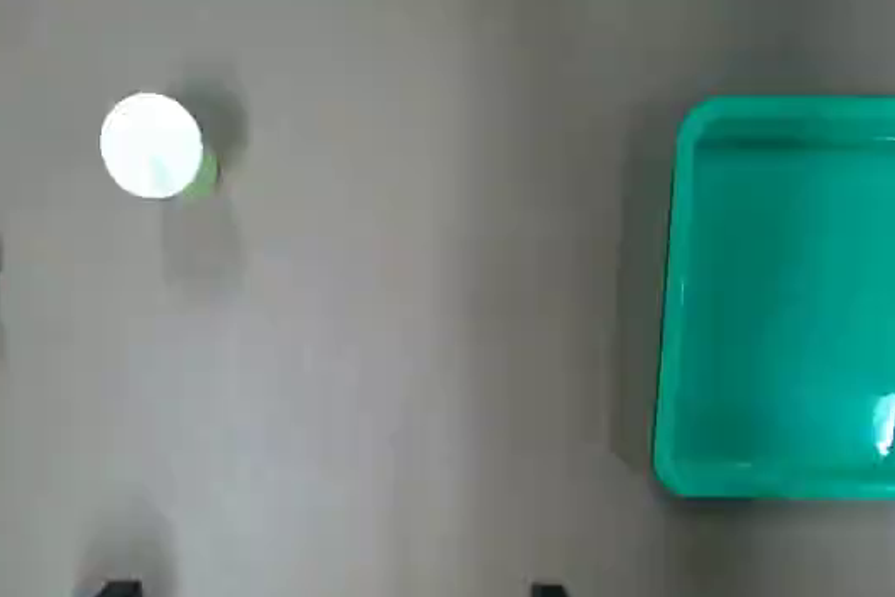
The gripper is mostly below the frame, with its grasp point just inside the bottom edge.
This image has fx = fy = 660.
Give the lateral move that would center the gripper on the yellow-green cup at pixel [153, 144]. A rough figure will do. It's 6 inches left.
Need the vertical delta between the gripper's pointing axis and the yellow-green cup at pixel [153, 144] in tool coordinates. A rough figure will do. About 7 inches up.
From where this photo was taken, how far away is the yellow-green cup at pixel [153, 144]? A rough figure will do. I'd say 19 inches.
